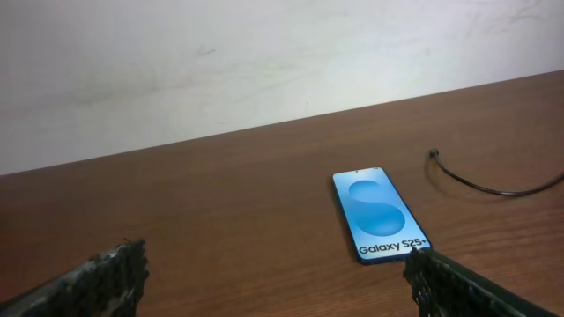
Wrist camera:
Query: Estimate the phone's real width, not how big it looks in the image. A rough figure will do. Don't use digits.
Result: eight centimetres
Query: Depth of the phone from the viewer? A rough figure will do. Don't use digits.
Result: thirty-one centimetres
